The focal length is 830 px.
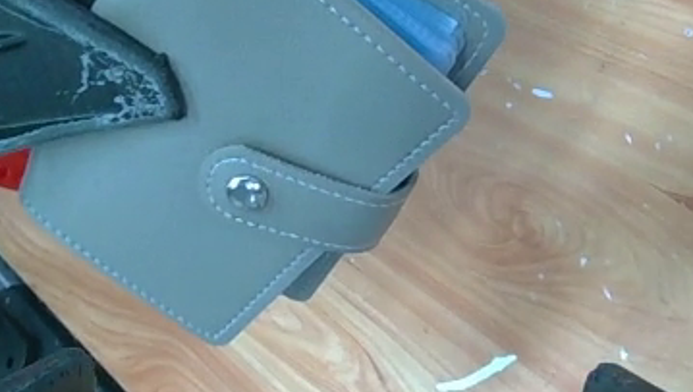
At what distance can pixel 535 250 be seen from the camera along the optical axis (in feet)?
0.97

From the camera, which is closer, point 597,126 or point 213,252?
point 213,252

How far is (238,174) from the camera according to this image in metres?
0.19

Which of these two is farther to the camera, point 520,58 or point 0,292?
point 0,292

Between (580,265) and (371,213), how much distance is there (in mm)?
122

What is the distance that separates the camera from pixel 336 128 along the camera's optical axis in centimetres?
18.2

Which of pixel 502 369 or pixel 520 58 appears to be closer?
pixel 502 369

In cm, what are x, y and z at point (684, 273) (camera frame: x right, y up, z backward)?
(11.0, -2.5, -26.6)

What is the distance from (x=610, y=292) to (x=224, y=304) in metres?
0.14

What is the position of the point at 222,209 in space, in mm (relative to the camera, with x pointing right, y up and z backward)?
(-29, -4, -198)

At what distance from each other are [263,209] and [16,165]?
30.1 cm

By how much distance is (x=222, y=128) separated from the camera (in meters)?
0.19

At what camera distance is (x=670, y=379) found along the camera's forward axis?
10.23 inches

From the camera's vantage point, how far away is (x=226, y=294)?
0.22 meters

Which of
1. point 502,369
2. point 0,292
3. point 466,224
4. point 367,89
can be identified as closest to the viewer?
point 367,89

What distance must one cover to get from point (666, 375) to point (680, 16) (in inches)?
4.82

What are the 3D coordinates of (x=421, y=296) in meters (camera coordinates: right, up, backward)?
(0.029, -0.039, -0.319)

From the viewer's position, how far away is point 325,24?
0.17 metres

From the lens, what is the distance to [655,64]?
11.30 inches

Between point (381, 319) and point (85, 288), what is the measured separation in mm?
184

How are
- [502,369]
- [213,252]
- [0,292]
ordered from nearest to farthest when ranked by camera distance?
[213,252] < [502,369] < [0,292]

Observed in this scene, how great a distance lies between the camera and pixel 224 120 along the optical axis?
0.19 m

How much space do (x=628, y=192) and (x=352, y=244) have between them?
0.13 metres
